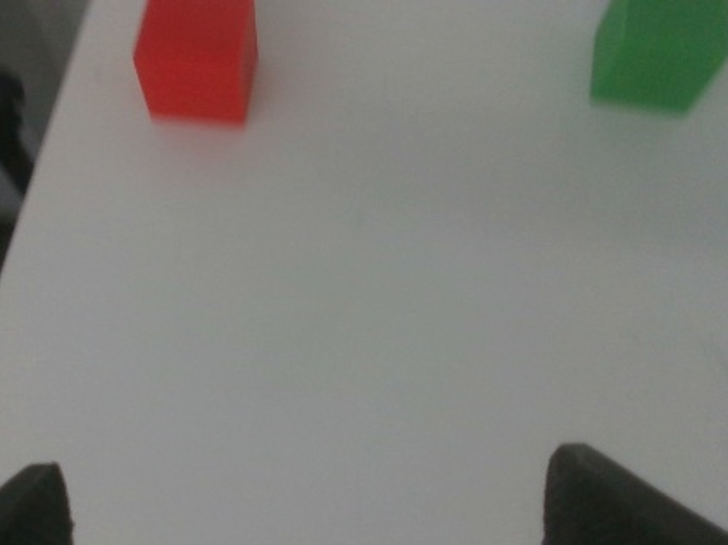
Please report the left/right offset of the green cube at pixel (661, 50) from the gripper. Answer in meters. Around 0.18 meters to the right.
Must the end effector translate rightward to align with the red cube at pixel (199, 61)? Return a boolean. false
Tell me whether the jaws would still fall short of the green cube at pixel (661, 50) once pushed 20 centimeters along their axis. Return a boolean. true
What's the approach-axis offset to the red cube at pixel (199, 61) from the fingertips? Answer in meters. Roughly 0.29 meters.
